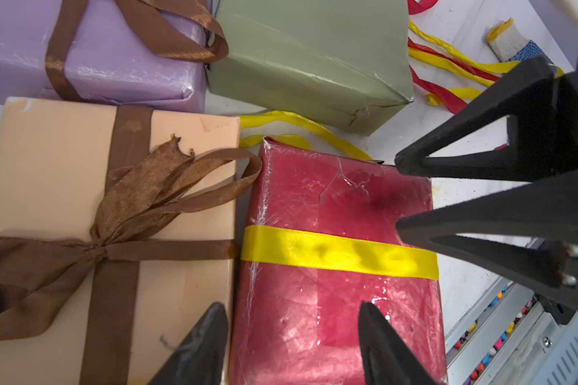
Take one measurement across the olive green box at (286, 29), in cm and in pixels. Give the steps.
Actual span ≈ 16.6 cm
Edges: (217, 10), (408, 63)
Span in pixels = √((408 − 217)² + (63 − 10)²) = 198 px
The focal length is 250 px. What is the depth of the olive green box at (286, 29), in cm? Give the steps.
Depth = focal length × actual span ÷ span in pixels = 250 × 16.6 ÷ 198 = 21.0 cm
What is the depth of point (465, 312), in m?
0.265
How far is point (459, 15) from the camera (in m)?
0.378
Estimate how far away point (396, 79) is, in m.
0.218
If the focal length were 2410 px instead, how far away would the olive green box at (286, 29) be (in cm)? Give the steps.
Depth = focal length × actual span ÷ span in pixels = 2410 × 16.6 ÷ 198 = 202.1 cm
